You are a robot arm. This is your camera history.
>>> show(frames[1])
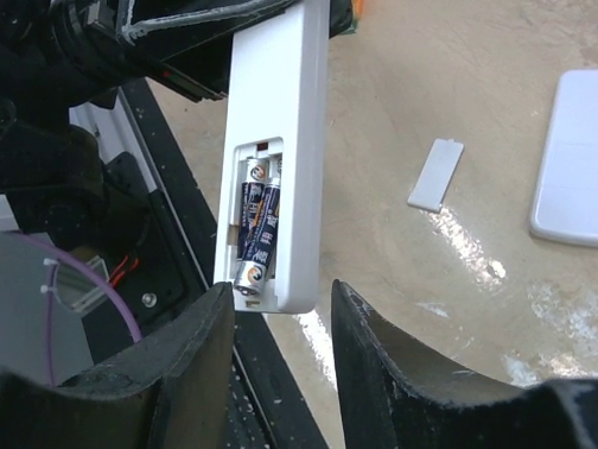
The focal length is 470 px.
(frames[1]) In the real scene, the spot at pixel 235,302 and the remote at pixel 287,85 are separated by 0.08 m, point to point.
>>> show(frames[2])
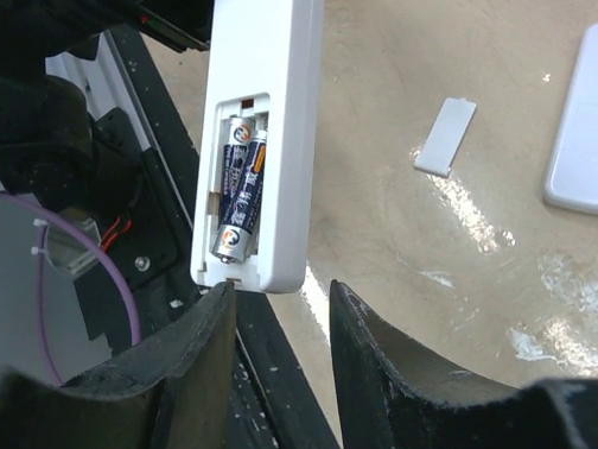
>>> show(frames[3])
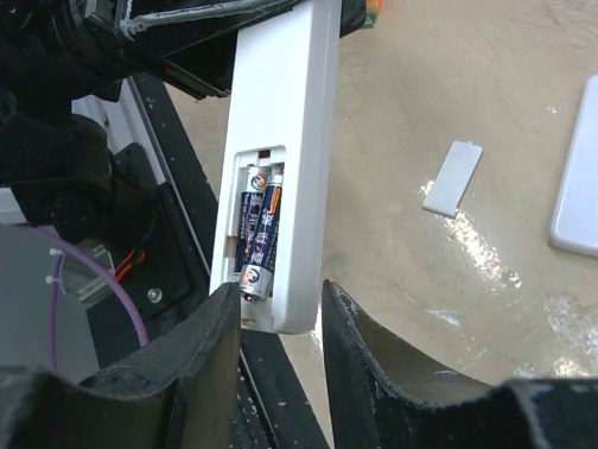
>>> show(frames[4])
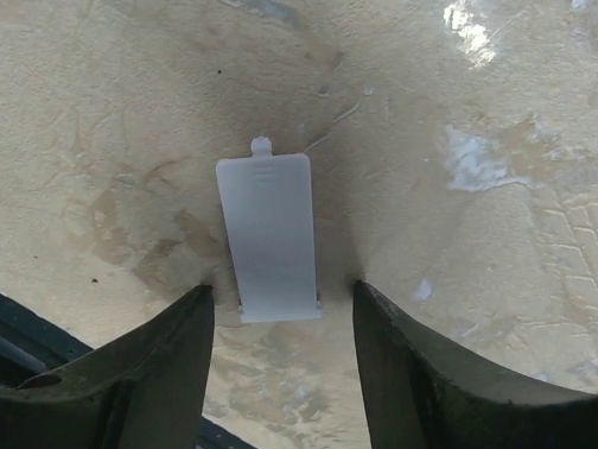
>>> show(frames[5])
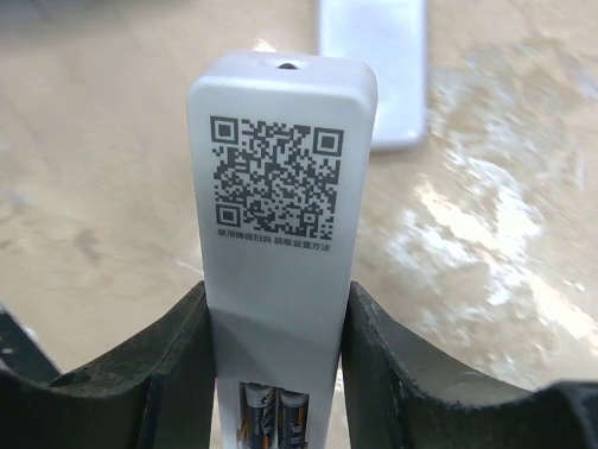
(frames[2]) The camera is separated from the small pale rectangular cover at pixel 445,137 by 0.36 m.
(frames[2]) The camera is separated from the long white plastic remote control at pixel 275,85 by 0.14 m.
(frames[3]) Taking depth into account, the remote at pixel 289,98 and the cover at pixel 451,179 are 0.24 m apart.
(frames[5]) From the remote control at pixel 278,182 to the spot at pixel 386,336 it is 0.04 m.
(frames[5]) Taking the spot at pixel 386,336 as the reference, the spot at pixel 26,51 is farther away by 0.19 m.
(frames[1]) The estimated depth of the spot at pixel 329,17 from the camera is 0.18 m.
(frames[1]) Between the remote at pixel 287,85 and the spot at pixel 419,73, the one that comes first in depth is the remote at pixel 287,85.
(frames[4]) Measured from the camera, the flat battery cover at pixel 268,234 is 0.13 m away.
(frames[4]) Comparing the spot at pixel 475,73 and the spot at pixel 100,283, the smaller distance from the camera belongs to the spot at pixel 475,73.
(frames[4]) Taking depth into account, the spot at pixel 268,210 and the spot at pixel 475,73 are 0.06 m apart.
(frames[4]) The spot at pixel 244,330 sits 0.16 m from the camera.
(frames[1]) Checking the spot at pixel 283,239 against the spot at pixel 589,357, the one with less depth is the spot at pixel 283,239.
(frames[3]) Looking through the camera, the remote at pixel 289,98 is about 0.16 m away.
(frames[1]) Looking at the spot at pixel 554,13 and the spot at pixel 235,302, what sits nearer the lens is the spot at pixel 235,302.
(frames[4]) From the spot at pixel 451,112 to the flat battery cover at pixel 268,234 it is 0.06 m.
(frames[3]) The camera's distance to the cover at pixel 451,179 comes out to 0.37 m.
